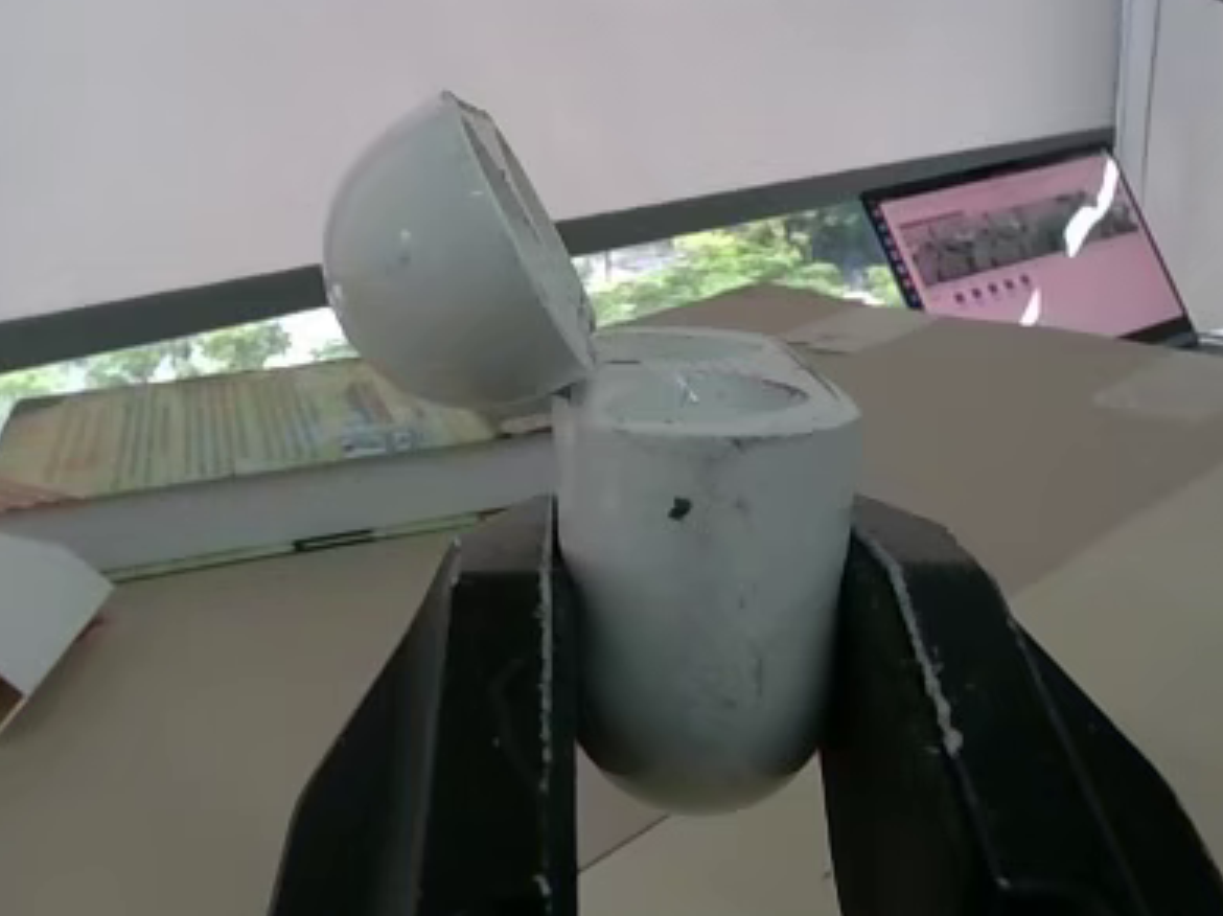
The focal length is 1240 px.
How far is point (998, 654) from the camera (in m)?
0.071
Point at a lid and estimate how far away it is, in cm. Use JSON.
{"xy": [456, 293], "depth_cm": 7.4}
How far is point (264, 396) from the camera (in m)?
0.546
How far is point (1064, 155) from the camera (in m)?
1.161
